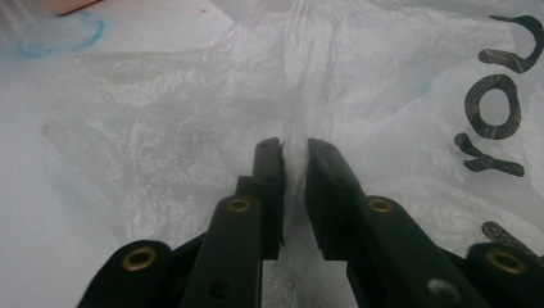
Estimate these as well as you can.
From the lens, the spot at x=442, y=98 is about 11.8 cm away.
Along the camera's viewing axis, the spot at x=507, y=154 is 9.8 cm out.
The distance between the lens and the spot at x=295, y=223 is 8.9 cm.
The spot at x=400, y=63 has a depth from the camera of 13.4 cm.
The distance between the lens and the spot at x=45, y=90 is 14.2 cm.
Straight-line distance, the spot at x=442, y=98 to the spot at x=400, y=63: 2.7 cm.
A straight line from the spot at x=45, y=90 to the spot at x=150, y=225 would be 10.0 cm long.
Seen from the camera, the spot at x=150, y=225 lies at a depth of 10.3 cm.
